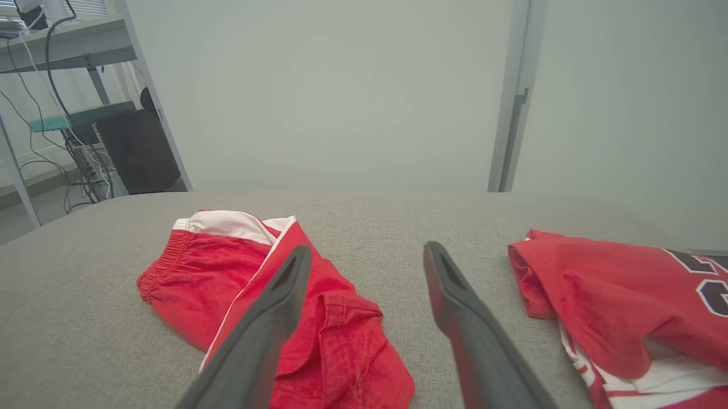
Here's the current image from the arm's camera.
What's the camera's distance to pixel (148, 233)? Roughly is fine.
Answer: 0.40 metres
What depth does the camera see pixel (274, 174) at? Roughly is fine.
Answer: 0.88 metres
Give me the range from the camera to pixel (131, 179). Roughly is fine.
Answer: 1.45 metres
